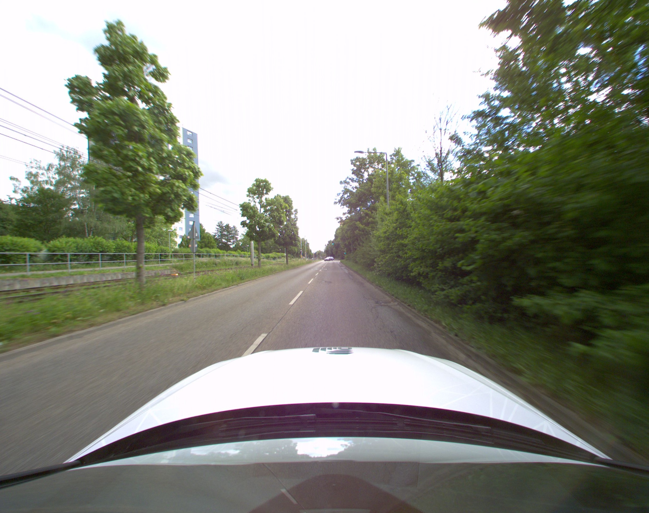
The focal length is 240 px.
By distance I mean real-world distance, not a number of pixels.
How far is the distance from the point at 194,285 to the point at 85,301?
13.3 feet

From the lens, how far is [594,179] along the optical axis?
2.37 metres

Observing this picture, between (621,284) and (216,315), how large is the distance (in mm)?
7313

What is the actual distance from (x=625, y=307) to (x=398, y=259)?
7533 millimetres

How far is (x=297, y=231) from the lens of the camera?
1340 inches

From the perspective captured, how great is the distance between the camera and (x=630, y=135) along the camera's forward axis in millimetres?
2258

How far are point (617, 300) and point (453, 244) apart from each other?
2.73 meters

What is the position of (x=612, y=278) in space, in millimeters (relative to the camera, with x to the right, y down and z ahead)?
(3021, 248, 2589)

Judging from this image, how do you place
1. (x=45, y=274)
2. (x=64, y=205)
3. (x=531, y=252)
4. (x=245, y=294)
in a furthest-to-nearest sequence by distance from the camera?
(x=64, y=205)
(x=45, y=274)
(x=245, y=294)
(x=531, y=252)

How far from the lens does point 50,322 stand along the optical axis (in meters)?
4.75

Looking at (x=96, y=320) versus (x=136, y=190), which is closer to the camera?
(x=96, y=320)

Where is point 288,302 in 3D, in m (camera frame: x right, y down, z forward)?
(-1.37, 1.59, 8.28)

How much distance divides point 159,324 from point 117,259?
22828mm

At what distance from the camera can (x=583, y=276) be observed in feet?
8.76

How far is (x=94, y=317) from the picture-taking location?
5.56 meters

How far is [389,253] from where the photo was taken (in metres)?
11.4

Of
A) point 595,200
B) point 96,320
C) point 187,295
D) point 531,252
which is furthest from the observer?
point 187,295

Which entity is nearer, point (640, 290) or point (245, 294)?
point (640, 290)

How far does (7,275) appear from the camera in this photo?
1406cm

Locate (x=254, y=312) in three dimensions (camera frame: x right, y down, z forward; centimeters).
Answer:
(-208, 160, 682)

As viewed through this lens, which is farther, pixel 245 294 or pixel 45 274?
pixel 45 274

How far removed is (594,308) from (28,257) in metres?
26.4

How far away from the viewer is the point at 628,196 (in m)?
2.63
